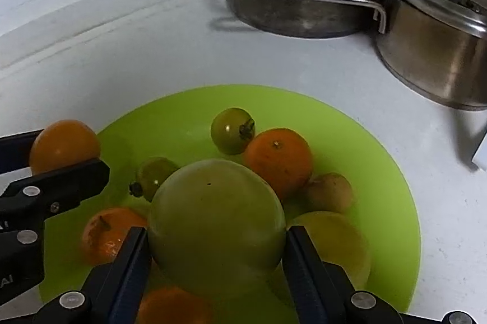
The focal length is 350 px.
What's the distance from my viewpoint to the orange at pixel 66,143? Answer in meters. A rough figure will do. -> 0.15 m
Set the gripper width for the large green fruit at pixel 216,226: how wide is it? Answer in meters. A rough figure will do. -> 0.04 m
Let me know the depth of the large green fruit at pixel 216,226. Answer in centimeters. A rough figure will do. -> 10 cm
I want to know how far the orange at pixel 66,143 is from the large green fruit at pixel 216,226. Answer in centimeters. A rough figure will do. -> 9 cm
